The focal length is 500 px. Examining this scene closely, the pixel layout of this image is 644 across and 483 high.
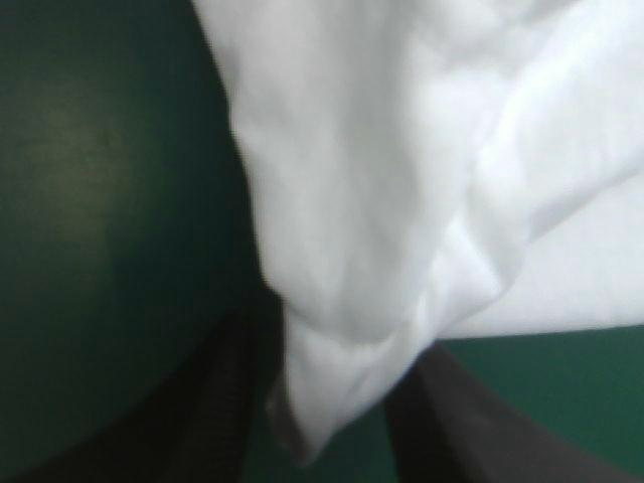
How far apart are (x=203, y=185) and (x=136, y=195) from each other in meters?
0.01

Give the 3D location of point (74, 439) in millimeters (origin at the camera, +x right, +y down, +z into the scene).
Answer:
(-58, 53, 120)

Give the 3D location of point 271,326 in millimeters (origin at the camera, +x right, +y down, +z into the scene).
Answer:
(-11, 25, 112)

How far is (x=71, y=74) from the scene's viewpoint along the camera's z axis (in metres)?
0.09

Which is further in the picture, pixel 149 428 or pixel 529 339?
pixel 529 339

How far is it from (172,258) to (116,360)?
2.9 centimetres

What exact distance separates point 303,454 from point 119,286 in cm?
5.1

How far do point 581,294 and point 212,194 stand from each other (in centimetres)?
8.3

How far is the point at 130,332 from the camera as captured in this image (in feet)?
0.36

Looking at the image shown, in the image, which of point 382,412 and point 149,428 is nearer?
point 149,428

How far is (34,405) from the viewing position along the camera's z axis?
11.7 cm

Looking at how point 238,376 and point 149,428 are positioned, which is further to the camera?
point 238,376

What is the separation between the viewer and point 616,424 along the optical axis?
0.404 ft

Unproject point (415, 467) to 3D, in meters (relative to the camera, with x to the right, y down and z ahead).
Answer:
(0.018, 0.045, 0.091)

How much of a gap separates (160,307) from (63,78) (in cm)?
5.0

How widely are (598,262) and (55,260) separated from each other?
11.5cm

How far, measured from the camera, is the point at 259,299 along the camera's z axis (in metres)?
0.11

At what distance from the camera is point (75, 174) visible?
3.90 inches

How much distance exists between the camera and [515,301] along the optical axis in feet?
0.36

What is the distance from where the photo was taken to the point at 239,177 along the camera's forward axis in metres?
0.10

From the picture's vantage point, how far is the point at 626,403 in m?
0.12
